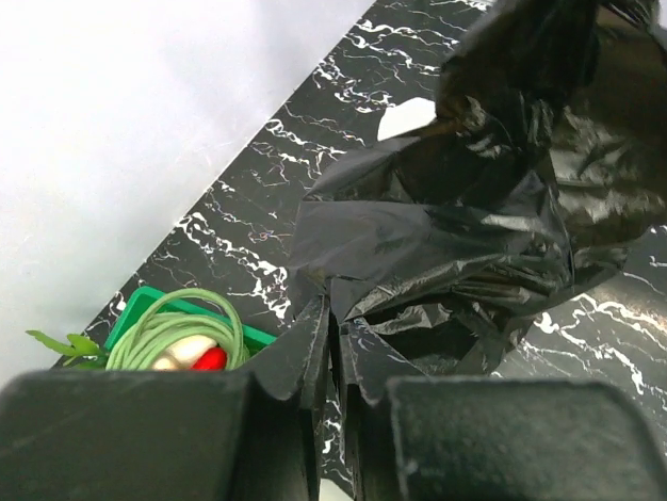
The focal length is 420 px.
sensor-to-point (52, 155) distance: 47.0cm
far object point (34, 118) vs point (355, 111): point (355, 111)
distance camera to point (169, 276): 63.0cm
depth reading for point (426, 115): 51.3cm
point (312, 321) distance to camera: 11.3cm
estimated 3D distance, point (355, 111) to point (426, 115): 18.9cm
